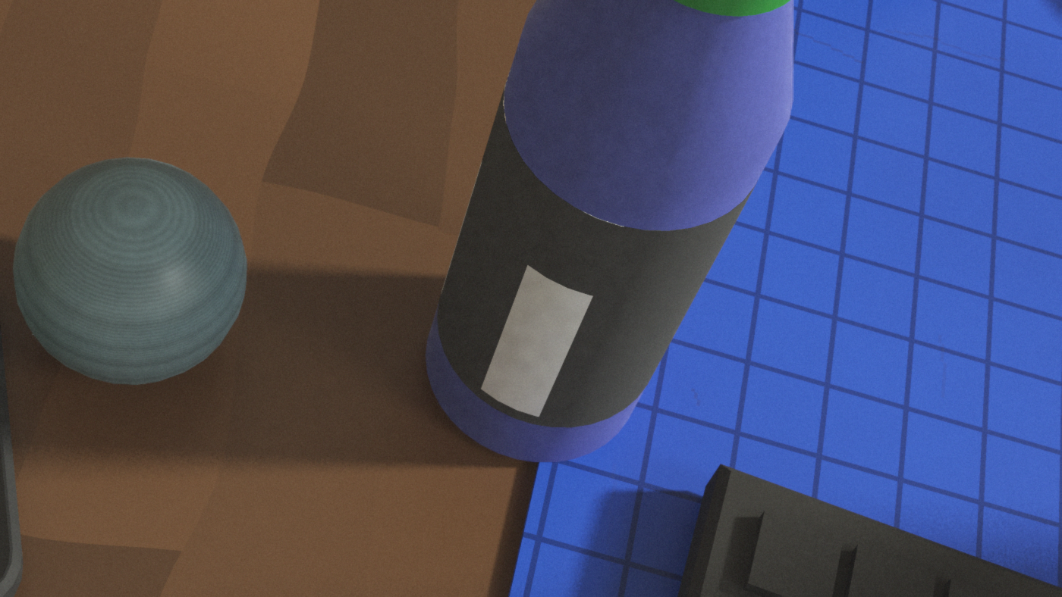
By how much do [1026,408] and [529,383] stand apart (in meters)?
0.123

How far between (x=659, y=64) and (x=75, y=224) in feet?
0.376

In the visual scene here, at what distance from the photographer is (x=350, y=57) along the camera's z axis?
1.258 ft

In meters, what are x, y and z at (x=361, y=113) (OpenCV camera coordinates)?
(-0.038, -0.042, 0.376)

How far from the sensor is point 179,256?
29.9 centimetres

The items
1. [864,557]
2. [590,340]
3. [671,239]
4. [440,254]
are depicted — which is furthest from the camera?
[440,254]

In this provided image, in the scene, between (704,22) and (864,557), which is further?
(864,557)

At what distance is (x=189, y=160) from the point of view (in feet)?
1.177

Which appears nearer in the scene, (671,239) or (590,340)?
(671,239)

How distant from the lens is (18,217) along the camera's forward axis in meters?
0.342

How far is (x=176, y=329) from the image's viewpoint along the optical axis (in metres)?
0.302

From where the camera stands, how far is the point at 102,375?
1.010ft

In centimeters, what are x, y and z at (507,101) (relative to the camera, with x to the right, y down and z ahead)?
(-0.4, -3.2, 27.2)

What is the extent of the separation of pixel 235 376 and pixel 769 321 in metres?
0.116

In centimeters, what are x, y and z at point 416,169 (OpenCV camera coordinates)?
(-2.5, -2.9, 37.0)

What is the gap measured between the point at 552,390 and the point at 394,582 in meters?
0.048

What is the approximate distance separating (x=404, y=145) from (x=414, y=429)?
0.072 m

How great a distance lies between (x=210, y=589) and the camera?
0.308 meters

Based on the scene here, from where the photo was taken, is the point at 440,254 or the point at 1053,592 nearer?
the point at 1053,592

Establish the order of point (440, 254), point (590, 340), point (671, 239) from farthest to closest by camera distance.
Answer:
point (440, 254), point (590, 340), point (671, 239)

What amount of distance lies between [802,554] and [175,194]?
0.441 feet

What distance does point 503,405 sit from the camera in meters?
0.319

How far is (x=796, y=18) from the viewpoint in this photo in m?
0.417
